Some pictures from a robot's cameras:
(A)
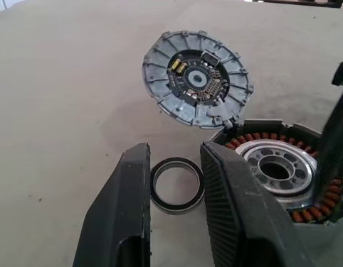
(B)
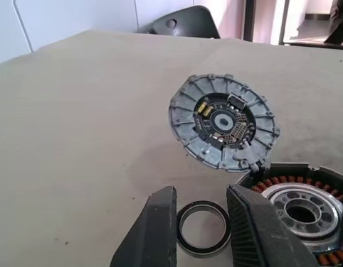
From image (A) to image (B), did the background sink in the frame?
yes

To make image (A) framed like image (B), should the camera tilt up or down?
up

